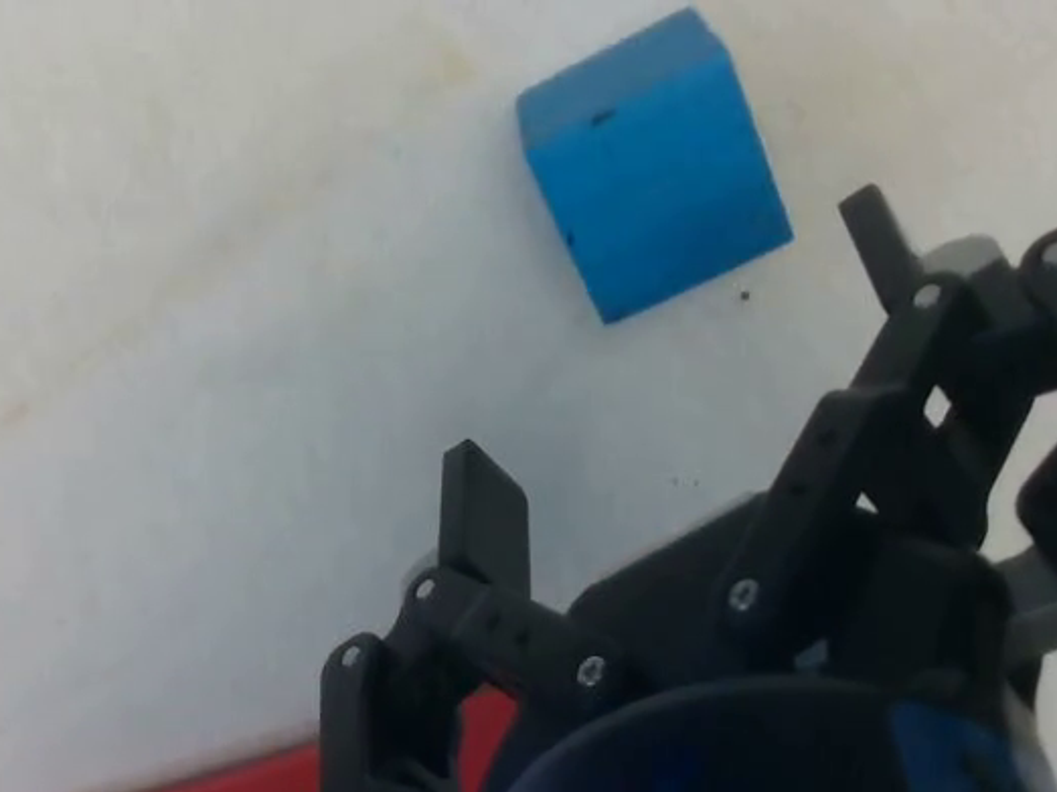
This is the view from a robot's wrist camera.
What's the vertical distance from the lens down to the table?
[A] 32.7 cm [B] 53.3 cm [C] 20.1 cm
[A]
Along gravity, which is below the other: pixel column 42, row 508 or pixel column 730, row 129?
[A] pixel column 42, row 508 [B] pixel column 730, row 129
[A]
